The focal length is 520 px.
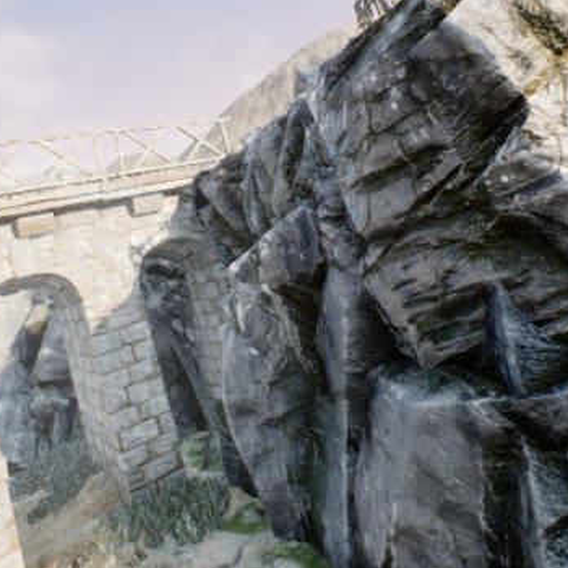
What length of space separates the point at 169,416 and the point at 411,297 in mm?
6772

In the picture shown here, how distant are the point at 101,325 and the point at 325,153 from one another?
6.01m

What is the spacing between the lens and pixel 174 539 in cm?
931

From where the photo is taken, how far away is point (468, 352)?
604cm

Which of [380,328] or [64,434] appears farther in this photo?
[64,434]

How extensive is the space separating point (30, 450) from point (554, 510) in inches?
771

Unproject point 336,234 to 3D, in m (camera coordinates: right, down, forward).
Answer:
(0.74, -0.73, 7.20)

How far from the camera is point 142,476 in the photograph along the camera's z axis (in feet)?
35.7

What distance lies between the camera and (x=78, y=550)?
399 inches

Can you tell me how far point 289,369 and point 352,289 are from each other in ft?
6.67

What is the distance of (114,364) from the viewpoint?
10.7 m

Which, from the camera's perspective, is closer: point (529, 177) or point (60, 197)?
point (529, 177)

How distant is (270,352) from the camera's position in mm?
8524

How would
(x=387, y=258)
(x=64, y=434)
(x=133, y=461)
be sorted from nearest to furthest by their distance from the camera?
(x=387, y=258) < (x=133, y=461) < (x=64, y=434)

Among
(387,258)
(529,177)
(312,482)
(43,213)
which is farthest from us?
(43,213)

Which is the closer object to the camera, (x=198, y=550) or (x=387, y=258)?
(x=387, y=258)

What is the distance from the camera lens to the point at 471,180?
5507mm

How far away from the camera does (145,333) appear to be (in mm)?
11077

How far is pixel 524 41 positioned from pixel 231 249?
7340mm

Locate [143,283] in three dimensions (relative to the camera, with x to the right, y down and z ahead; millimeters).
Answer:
(-3886, -129, 14663)

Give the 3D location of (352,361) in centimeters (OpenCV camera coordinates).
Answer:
(91, 94, 707)

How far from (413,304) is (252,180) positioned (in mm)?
4557

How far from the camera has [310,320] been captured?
26.7ft
